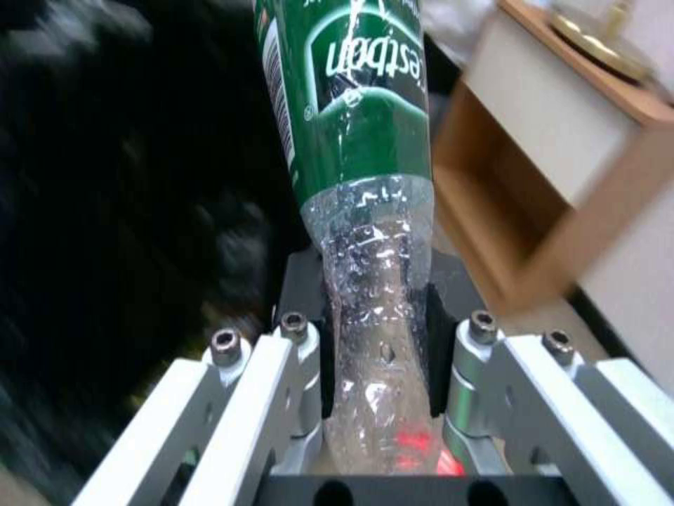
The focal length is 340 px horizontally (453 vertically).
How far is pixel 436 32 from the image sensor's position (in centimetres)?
87.3

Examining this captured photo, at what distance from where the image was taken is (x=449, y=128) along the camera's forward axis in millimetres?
995

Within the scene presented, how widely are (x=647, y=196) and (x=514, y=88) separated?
401 millimetres

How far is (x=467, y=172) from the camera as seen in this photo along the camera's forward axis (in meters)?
1.080

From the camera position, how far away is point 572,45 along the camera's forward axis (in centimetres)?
67.0

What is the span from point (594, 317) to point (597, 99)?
53.2cm

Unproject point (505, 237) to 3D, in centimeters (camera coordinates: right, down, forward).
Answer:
(46.5, -3.3, 94.6)

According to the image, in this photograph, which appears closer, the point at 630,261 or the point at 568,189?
the point at 568,189

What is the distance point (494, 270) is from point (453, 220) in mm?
156

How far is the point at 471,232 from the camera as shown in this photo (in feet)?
2.999

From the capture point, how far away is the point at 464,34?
0.836 metres

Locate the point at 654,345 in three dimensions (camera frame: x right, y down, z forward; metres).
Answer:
(0.768, 0.166, 0.826)

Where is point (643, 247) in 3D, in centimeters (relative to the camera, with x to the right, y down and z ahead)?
(74.4, -1.3, 82.9)

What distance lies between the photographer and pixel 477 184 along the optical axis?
106.2 centimetres

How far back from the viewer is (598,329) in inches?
36.44

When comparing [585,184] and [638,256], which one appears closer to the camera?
[585,184]

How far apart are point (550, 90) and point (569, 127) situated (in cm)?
6.9

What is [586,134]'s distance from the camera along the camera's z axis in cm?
62.4

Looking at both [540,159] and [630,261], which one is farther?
[630,261]

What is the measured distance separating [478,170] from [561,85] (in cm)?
46.3

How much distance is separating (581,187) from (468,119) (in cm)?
40.5
